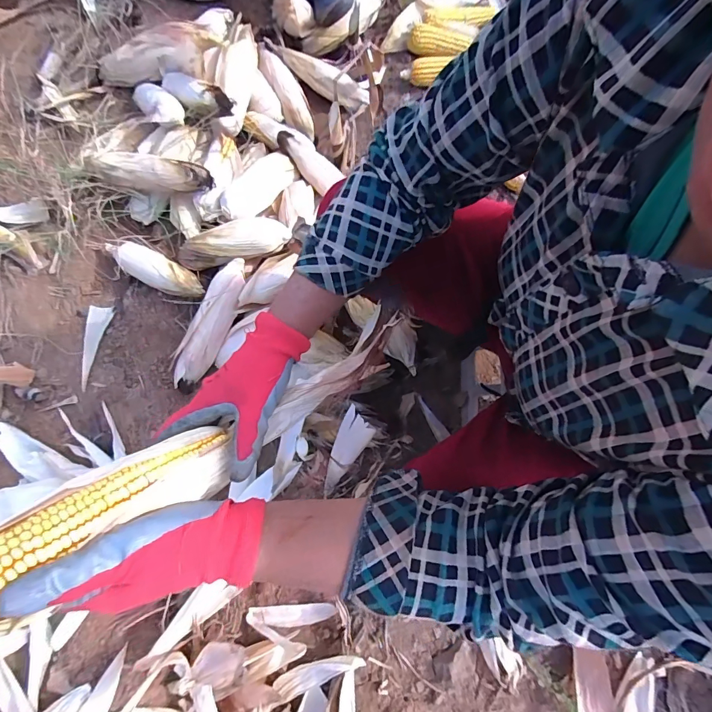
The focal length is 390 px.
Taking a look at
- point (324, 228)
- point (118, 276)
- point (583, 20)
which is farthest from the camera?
point (118, 276)

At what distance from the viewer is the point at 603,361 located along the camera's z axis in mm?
248

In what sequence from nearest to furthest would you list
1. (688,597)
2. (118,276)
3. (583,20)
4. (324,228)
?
(688,597), (583,20), (324,228), (118,276)

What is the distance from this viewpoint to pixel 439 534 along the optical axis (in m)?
0.28

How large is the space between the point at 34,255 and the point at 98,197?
0.614 ft

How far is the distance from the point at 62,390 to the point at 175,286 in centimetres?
32.7

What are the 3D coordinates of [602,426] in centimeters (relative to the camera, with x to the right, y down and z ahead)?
(16.5, 4.7, 25.8)

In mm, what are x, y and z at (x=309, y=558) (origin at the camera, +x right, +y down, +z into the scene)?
(-34, 146, 278)

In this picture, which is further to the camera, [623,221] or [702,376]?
[623,221]

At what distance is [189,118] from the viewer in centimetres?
80.5

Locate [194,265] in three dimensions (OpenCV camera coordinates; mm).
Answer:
(-321, -180, 768)

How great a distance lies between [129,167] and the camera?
745 millimetres

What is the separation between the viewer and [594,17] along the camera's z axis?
20.1 cm

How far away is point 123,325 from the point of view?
0.79 meters

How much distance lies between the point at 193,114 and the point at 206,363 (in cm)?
53.2

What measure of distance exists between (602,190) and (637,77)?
2.11 inches

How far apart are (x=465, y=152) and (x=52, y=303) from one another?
87.9 cm

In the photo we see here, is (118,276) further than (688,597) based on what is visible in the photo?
Yes

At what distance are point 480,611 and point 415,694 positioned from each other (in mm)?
557

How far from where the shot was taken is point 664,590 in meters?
0.19

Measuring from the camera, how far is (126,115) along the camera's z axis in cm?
89.9

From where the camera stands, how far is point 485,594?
265mm

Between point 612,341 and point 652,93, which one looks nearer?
point 652,93
